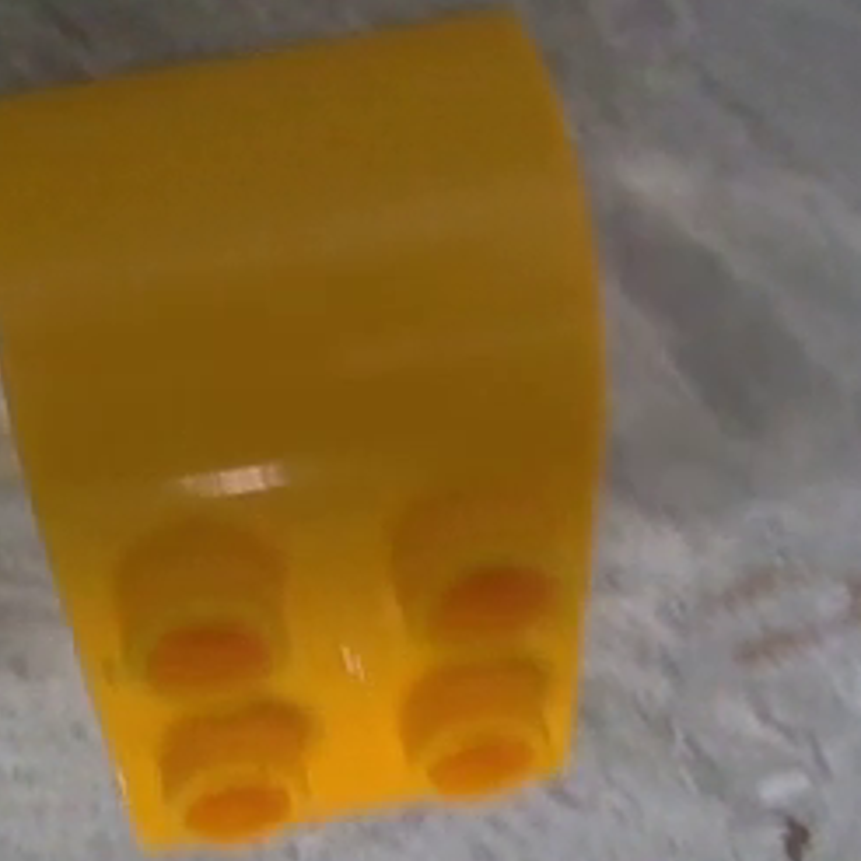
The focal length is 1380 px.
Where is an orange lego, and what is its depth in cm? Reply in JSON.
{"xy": [295, 274], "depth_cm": 7.3}
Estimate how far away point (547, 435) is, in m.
0.075
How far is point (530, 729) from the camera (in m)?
0.090
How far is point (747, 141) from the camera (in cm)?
8.6
